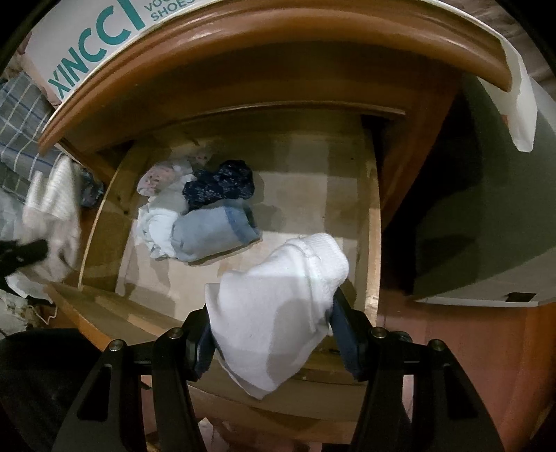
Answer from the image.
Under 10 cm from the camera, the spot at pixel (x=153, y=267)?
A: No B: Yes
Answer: A
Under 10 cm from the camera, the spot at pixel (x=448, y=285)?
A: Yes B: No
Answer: B
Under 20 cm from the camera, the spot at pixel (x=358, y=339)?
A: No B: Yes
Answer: B
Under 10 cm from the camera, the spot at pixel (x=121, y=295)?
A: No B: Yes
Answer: A
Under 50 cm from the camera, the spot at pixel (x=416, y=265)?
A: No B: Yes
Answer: B
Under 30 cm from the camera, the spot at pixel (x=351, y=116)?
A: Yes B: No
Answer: A
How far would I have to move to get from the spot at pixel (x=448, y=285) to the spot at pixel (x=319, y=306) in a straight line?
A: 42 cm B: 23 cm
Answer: B
